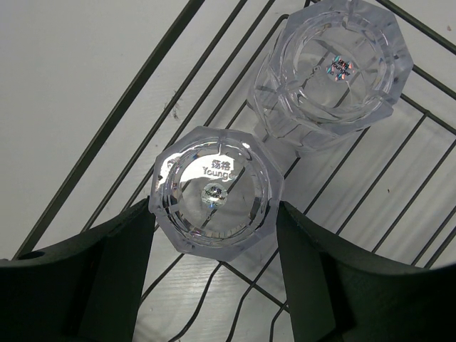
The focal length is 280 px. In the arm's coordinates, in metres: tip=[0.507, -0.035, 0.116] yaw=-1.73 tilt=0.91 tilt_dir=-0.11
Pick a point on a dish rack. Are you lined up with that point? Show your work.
Dish rack: pixel (336, 163)
Where the gripper would land if lowered straight down: (215, 205)
Error right in the picture ≈ 0.094 m
Error up in the picture ≈ 0.030 m
Picture right, in the arm's axes = (cos(yaw), sin(yaw)) = (cos(-1.73), sin(-1.73)) = (-0.159, -0.987)
Picture up, in the arm's axes = (-sin(yaw), cos(yaw)) = (0.987, -0.159)
Move = error right · picture right + error up · picture up = 0.094 · (-0.159, -0.987) + 0.030 · (0.987, -0.159) = (0.015, -0.098) m
Target = tip + move = (0.507, -0.035) + (0.015, -0.098) = (0.522, -0.133) m
Length of the move = √(0.015² + (-0.098)²) = 0.099 m
Lined up (within 0.02 m)? 0.099 ≥ 0.02, so no
